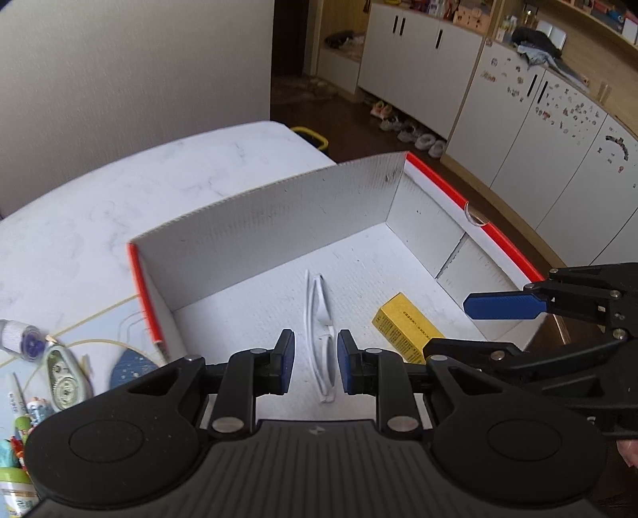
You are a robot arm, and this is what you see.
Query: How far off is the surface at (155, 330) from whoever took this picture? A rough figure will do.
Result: 15cm
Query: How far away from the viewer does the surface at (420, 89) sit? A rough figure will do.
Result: 171cm
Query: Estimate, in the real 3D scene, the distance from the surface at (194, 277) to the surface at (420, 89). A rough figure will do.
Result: 208cm
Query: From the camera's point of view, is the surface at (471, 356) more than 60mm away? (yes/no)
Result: yes
